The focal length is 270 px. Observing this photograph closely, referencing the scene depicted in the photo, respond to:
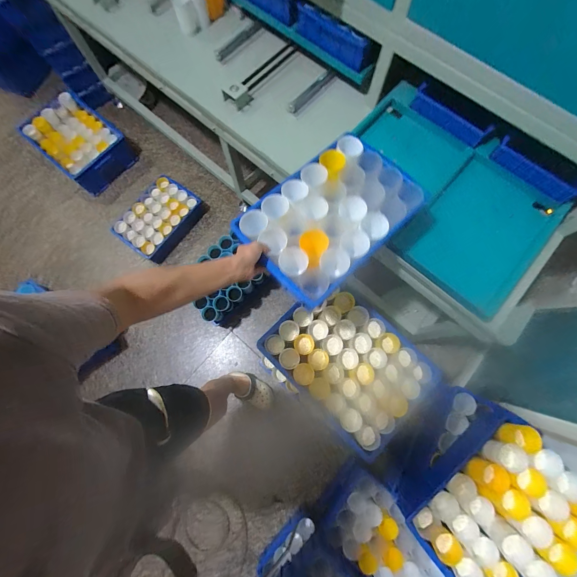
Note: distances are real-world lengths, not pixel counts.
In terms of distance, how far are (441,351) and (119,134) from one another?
7.337 ft

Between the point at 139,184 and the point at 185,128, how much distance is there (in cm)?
43.8

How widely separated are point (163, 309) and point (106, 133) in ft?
6.277

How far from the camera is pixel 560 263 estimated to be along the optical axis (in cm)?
160.5

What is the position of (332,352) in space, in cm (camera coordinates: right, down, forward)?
(13.8, 20.5, 86.9)

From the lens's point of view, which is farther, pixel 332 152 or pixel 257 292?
pixel 257 292

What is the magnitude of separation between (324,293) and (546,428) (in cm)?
83.4

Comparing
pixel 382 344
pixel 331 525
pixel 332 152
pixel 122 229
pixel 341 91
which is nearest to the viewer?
pixel 332 152

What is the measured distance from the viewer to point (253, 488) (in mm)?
1211

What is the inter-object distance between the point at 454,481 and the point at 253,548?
88.0 centimetres

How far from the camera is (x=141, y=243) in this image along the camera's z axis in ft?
4.562

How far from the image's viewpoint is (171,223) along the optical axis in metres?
1.421

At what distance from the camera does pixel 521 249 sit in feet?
2.698

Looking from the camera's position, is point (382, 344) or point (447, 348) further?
point (447, 348)

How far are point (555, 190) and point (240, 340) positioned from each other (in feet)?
4.082

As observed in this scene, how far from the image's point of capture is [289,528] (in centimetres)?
105.3

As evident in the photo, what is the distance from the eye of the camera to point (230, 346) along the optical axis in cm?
131.4

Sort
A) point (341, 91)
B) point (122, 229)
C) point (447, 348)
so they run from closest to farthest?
point (341, 91), point (447, 348), point (122, 229)

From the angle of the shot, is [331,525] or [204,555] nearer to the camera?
[331,525]

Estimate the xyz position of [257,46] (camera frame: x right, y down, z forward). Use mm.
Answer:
(-146, -1118, 1283)

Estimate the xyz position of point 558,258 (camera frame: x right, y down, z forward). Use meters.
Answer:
(1.558, -0.173, 1.608)

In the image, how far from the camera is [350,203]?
0.643 m

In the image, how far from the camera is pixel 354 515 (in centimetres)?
94.9
